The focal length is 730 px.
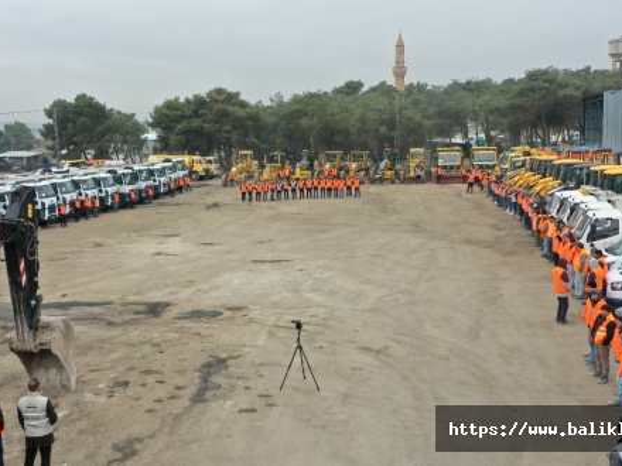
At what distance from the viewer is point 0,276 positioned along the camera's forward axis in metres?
21.4

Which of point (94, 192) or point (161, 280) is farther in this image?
point (94, 192)

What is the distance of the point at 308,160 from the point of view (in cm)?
6144

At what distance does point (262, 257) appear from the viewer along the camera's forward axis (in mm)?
22827

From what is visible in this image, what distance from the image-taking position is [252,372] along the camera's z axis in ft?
38.6

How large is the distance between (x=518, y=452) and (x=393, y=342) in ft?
15.6

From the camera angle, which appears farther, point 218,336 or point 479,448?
point 218,336

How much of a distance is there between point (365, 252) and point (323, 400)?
1318 cm

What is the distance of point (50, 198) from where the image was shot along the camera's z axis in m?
33.0

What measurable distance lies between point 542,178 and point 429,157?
112 ft

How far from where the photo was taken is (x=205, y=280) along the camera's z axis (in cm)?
1942

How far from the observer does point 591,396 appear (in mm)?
10543

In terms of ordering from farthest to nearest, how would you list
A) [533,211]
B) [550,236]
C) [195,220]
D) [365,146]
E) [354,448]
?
[365,146] > [195,220] > [533,211] > [550,236] > [354,448]

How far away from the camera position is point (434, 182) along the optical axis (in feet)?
166

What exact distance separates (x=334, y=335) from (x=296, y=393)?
317 centimetres

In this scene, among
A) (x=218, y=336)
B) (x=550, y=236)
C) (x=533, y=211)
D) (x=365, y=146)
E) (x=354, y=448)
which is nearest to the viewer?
(x=354, y=448)

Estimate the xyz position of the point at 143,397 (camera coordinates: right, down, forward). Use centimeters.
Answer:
(-249, 245, 1072)

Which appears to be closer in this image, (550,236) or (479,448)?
(479,448)

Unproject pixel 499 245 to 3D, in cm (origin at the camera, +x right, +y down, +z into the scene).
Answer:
(620, 40, 2427)

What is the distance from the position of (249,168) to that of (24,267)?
1836 inches

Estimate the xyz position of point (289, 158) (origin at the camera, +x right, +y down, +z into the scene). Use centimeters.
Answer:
(-217, -727, 7123)

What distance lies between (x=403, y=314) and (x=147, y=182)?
3079cm

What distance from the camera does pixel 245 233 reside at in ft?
93.7
